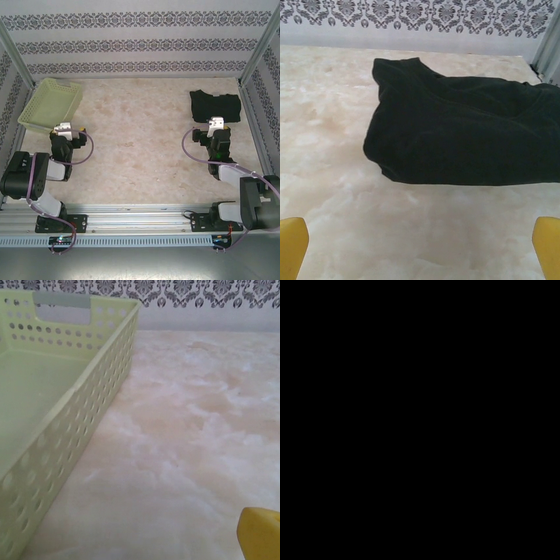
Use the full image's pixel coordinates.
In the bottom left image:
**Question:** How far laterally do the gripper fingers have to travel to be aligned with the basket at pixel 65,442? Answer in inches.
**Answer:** 1.2 inches to the left

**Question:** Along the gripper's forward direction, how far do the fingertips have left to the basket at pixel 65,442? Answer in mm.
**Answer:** 83 millimeters

